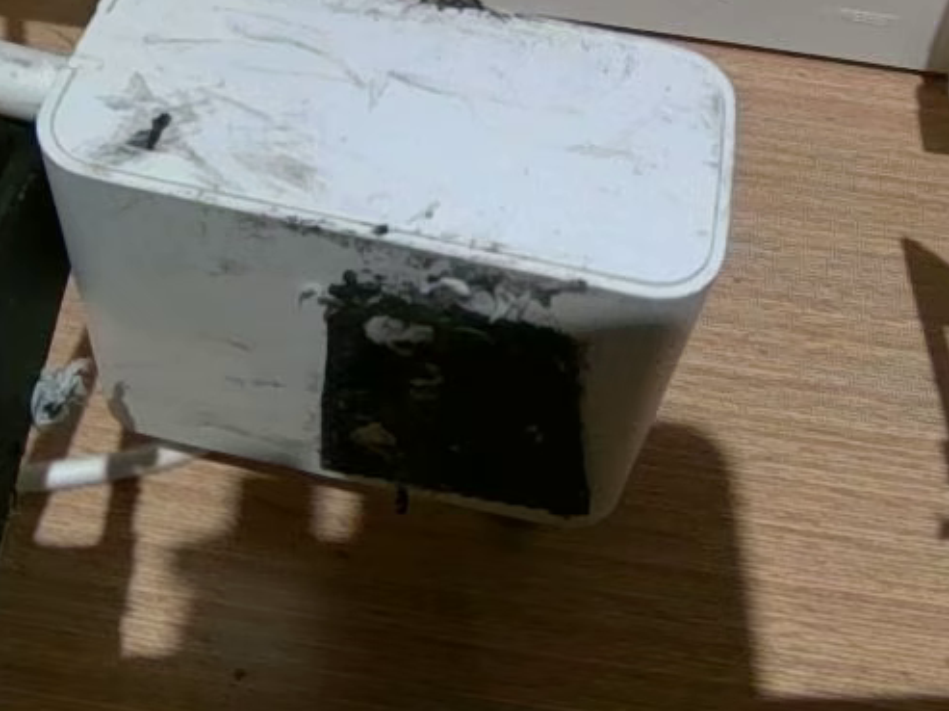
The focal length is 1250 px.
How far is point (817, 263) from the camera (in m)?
0.175
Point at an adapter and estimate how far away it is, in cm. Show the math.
Location: (393, 220)
Edges: (56, 212), (725, 256)
Size in the image = √((725 - 56)² + (256 - 212)²) = 670 px
Actual size ≈ 5.0 cm
Depth = focal length × actual size / size in the image = 1250 × 5.0 / 670 = 9.3 cm
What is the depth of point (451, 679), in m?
0.136
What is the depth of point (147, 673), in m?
0.136
